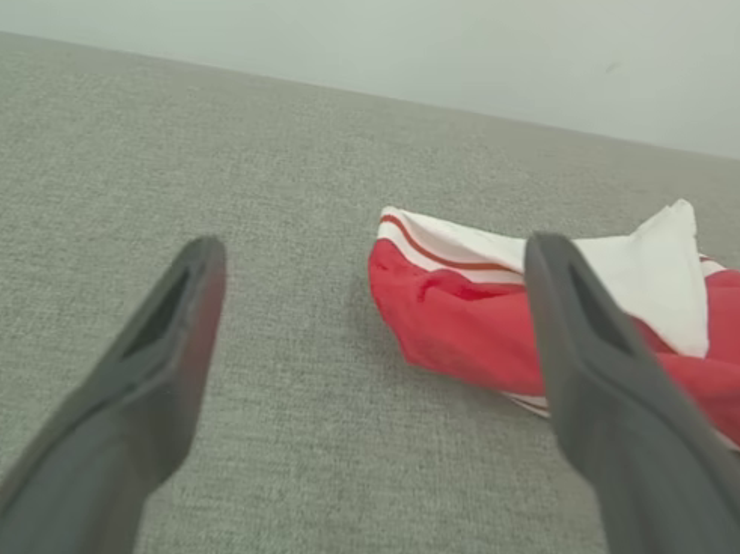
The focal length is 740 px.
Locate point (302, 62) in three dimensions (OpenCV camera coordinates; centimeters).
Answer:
(-5.9, -19.1, 63.4)

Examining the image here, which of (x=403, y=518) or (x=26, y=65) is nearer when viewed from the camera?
(x=403, y=518)

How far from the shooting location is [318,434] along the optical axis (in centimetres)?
22.9

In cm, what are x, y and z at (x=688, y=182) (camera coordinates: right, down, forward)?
(19.4, -5.7, 43.6)

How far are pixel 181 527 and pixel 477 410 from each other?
0.335 ft

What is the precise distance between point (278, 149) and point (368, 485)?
198 millimetres

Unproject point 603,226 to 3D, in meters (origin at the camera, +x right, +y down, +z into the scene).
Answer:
(0.116, -0.025, 0.358)

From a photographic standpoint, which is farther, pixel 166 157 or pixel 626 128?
pixel 626 128

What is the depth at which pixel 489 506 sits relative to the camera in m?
0.22

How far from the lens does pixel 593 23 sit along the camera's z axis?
24.33 inches

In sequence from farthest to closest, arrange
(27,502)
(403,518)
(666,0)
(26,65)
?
(666,0) → (26,65) → (403,518) → (27,502)

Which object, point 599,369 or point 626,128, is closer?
point 599,369

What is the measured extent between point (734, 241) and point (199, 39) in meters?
0.46

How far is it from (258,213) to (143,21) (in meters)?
0.39

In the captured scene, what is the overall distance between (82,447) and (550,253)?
0.07 m

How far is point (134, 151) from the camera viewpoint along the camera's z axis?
0.34 meters

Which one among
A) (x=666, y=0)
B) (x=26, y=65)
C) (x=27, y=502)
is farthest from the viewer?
(x=666, y=0)

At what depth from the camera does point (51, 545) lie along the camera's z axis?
6.5 centimetres

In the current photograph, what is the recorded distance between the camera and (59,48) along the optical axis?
447 mm

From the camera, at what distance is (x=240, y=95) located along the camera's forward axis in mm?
427

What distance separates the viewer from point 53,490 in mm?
69

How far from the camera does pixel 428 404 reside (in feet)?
0.81

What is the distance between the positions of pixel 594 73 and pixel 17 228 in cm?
52.5
